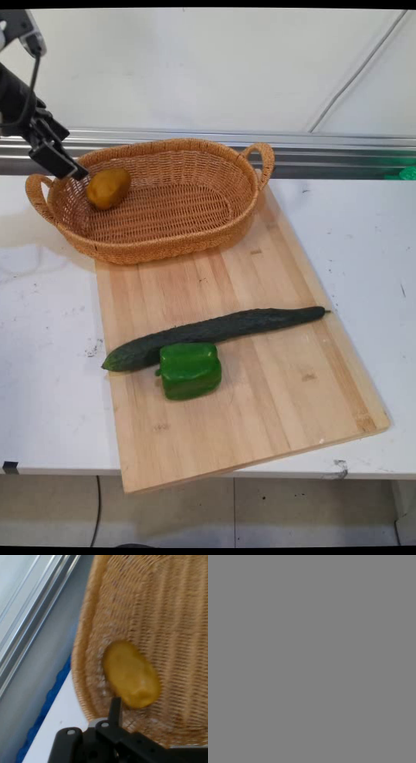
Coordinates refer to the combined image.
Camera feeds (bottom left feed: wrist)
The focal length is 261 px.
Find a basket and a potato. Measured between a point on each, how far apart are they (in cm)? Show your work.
Basket: pixel (199, 632), depth ~ 37.0 cm
Potato: pixel (131, 673), depth ~ 31.8 cm
Gap in the image plane ~ 11.0 cm
Depth gap = 37.0 - 31.8 = 5.2 cm
Distance = sqrt(gap in the image plane**2 + depth gap**2) = sqrt(11.0**2 + 5.2**2) = 12.2 cm
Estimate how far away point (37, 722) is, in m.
0.63
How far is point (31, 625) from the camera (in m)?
0.47
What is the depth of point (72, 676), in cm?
30.7
